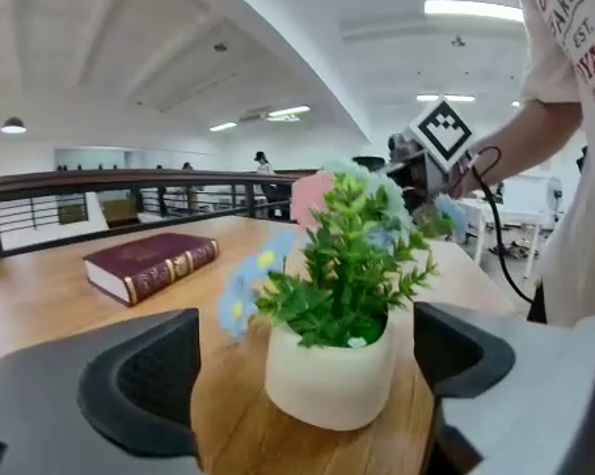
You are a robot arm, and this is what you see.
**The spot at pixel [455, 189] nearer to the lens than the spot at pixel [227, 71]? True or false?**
true

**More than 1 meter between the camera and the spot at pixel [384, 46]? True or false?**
true

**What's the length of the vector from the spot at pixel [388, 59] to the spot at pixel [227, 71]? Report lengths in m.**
3.04 meters

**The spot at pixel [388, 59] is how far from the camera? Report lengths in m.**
2.46 meters

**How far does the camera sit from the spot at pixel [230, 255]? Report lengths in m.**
0.46 meters

